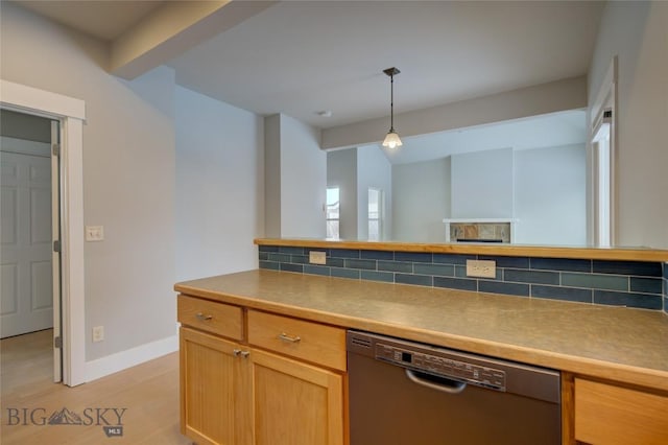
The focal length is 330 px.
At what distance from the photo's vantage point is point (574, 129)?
5.66 m

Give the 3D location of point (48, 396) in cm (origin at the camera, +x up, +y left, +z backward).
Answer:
(-119, 196, -224)

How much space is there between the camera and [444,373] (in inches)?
35.2

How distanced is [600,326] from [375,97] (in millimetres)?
3329

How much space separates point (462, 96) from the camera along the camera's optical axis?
12.4 feet

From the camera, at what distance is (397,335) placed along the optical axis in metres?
0.98

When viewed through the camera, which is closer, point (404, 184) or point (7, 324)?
point (7, 324)

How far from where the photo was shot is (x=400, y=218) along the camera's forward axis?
7.70 metres

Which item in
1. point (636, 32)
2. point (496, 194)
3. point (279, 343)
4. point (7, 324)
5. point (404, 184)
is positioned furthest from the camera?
point (404, 184)

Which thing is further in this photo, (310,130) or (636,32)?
(310,130)

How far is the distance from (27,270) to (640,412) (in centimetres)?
483

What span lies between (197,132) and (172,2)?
1.65 meters

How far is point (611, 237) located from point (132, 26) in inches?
143

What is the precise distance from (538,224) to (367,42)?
5.31 metres

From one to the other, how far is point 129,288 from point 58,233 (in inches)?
25.7

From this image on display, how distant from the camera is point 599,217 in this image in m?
2.70

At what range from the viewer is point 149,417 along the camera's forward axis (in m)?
2.03

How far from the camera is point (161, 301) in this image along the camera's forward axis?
2.95 metres

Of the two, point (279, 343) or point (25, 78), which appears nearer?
point (279, 343)

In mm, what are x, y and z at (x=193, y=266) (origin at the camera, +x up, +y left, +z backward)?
(-479, 1515, -3516)

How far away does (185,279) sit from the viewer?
3434mm

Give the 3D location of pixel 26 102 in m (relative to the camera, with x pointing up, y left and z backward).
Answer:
(0.77, 1.99, -2.11)

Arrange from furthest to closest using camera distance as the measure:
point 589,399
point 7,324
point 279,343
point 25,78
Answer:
point 7,324 > point 25,78 > point 279,343 > point 589,399
